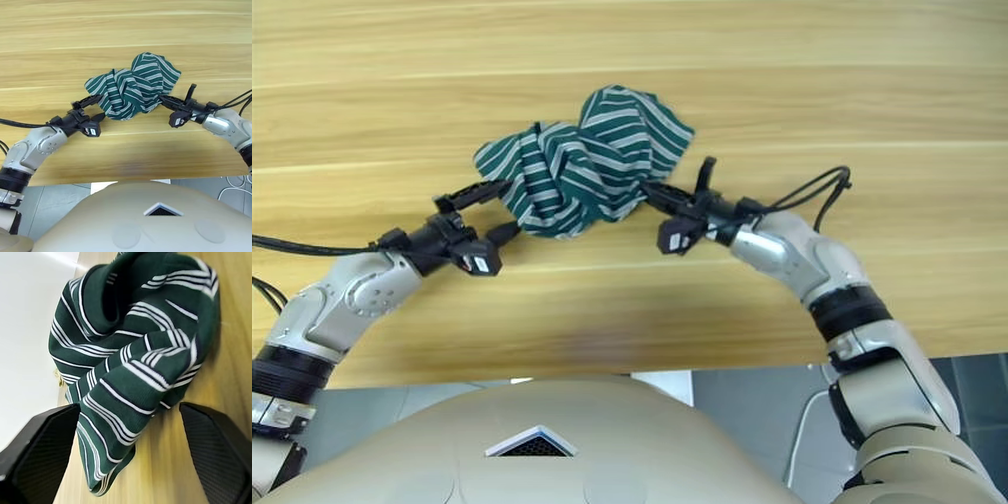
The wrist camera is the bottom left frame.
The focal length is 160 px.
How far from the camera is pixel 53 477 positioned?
0.068m

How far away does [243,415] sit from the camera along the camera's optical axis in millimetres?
85

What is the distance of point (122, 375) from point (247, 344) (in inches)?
2.88

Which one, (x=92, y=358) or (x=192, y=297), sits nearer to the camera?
(x=192, y=297)

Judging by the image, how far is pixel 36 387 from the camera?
627 millimetres

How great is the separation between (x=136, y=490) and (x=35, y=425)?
12.9 cm

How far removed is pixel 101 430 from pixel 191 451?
6.1 centimetres

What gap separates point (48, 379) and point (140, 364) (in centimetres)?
65.2

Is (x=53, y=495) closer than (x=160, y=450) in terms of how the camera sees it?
Yes

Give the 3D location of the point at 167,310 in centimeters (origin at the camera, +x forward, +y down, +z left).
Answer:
(11.3, -4.6, -2.9)

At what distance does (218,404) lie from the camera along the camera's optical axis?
9.6cm

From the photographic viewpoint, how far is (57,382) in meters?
0.674

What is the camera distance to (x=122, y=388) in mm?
100

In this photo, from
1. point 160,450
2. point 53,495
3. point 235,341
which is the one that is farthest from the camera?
point 160,450

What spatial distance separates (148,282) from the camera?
0.379 ft

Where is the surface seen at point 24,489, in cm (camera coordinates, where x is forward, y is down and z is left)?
(5.1, 3.8, 3.4)

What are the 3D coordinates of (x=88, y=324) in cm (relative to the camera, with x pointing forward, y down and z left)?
(14.0, -4.6, 3.2)

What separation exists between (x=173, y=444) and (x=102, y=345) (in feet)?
0.344

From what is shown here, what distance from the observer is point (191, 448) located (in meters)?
0.083

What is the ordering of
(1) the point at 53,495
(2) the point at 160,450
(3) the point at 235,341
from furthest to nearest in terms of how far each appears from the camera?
(2) the point at 160,450 > (3) the point at 235,341 > (1) the point at 53,495

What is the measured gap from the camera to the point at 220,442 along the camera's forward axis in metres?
0.059

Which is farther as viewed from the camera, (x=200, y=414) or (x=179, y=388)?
(x=179, y=388)

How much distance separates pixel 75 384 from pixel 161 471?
0.108 meters
